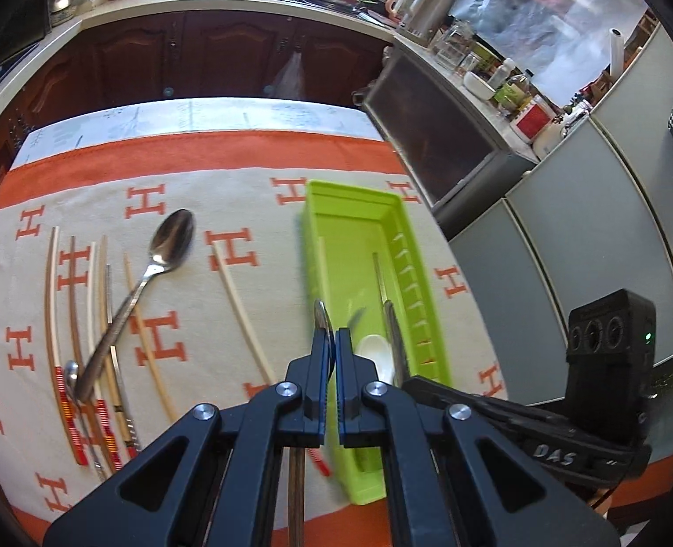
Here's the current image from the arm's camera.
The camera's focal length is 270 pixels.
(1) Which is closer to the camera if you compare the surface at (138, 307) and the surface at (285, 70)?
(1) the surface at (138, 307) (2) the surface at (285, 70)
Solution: (1)
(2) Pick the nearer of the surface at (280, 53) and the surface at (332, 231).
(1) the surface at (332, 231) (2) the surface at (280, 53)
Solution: (1)
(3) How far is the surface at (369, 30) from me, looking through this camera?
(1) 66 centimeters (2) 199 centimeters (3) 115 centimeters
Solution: (1)
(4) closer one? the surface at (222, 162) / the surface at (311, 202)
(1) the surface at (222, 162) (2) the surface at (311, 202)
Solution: (2)
